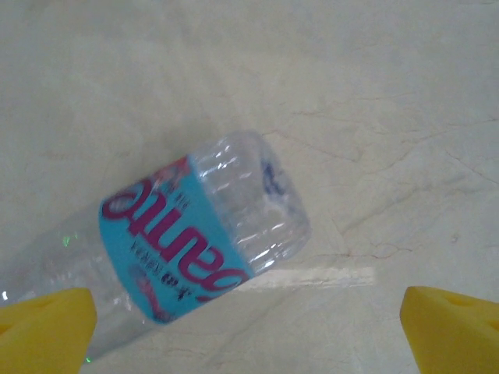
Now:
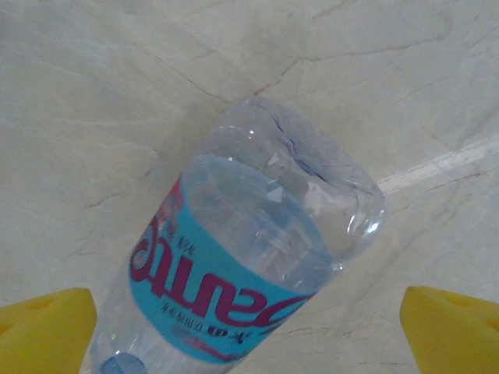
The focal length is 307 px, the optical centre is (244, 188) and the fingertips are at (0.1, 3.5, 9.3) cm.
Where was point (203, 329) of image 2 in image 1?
[160, 274]
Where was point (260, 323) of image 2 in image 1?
[205, 284]
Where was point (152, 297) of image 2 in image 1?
[124, 236]
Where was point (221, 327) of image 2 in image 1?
[175, 276]
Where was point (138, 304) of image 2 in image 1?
[103, 240]
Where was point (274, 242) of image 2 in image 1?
[247, 218]
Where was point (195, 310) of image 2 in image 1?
[163, 255]
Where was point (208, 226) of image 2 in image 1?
[207, 192]
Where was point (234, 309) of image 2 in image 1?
[195, 262]
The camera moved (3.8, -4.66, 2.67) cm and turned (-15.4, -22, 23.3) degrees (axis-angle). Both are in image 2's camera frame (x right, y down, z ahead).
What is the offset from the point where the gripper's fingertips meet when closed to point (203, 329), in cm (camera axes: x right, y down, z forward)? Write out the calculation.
Same point in image 1: (160, 274)
Lens distortion: small
With the camera's turn undone = (160, 274) rotated by (15.4, 22, -23.3) degrees = (301, 191)
Shift in y = 191 − 329 = -138 px
Pixels from centre = 191 − 188 = 3 px
Depth = (focal length × move down − pixels from centre × move ahead) ÷ shift = (307 × (-4.66) − 3 × 2.67) ÷ (-138) = (-1430.62 − 8.01) ÷ (-138) = -1438.63 ÷ (-138) = 10.4 cm
Right of the camera = (x − centre x) × depth ÷ focal length = (203 − 244) × 10.4 ÷ 307 = -1.4 cm
Down from the camera = (y − centre y) × depth ÷ focal length = (329 − 188) × 10.4 ÷ 307 = 4.8 cm
From the fingertips = (right, down, depth) − fingertips = (-1.4, 4.8, 10.4) − (0.1, 3.5, 9.3) = (-1.5, 1.3, 1.1) cm
Would closing now pinch that exact spot? maybe
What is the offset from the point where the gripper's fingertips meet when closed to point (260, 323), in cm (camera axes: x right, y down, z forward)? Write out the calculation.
Same point in image 1: (205, 284)
Lens distortion: small
With the camera's turn undone = (205, 284) rotated by (15.4, 22, -23.3) degrees = (346, 185)
Shift in y = 185 − 323 = -138 px
Pixels from centre = 185 − 188 = -3 px
Depth = (focal length × move down − pixels from centre × move ahead) ÷ shift = (307 × (-4.66) − (-3) × 2.67) ÷ (-138) = (-1430.62 − (-8.01)) ÷ (-138) = -1422.61 ÷ (-138) = 10.3 cm
Right of the camera = (x − centre x) × depth ÷ focal length = (260 − 244) × 10.3 ÷ 307 = 0.5 cm
Down from the camera = (y − centre y) × depth ÷ focal length = (323 − 188) × 10.3 ÷ 307 = 4.5 cm
From the fingertips = (right, down, depth) − fingertips = (0.5, 4.5, 10.3) − (0.1, 3.5, 9.3) = (0.4, 1.0, 1.0) cm
Would closing now pinch that exact spot? maybe
